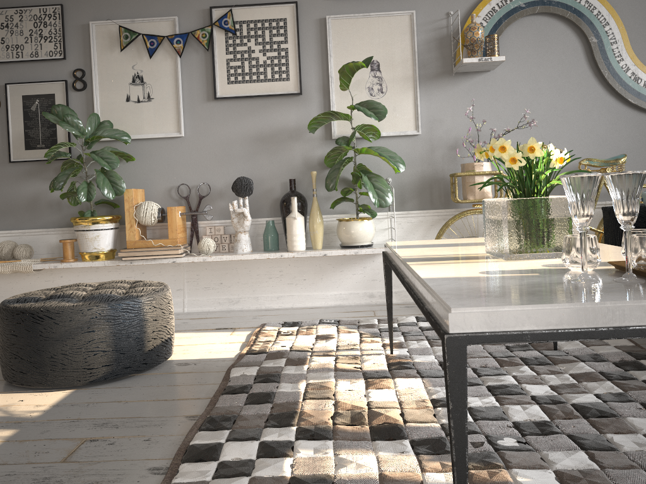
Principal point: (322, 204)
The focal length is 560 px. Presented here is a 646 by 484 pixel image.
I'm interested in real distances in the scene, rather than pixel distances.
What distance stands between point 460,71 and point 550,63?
586 millimetres

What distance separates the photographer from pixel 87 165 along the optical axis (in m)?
3.47

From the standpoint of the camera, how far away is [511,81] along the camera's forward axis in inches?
143

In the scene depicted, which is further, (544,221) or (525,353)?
(525,353)

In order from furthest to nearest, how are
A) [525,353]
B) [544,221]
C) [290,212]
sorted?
[290,212] > [525,353] > [544,221]

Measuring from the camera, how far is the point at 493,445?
4.94ft

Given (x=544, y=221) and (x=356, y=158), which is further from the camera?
(x=356, y=158)

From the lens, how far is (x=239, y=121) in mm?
3690

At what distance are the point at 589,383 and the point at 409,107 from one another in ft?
6.99

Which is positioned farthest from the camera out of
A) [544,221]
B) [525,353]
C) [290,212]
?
[290,212]

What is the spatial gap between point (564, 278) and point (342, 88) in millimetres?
2451

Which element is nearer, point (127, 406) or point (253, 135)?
point (127, 406)

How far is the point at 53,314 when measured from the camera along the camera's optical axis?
2181 millimetres

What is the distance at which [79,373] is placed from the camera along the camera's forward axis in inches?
86.4

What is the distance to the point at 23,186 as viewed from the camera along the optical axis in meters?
3.74

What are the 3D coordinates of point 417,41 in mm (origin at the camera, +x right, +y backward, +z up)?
(616, -3645, 1063)

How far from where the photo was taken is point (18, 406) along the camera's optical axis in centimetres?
204

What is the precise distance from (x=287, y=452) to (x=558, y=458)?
2.31 feet

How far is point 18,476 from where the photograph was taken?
59.2 inches

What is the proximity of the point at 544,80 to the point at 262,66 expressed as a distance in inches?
72.1

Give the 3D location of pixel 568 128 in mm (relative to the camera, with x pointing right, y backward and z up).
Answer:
(1590, -3620, 491)

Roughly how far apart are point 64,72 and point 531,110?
10.1ft

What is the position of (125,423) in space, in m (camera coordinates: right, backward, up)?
(-0.65, -1.84, -0.72)
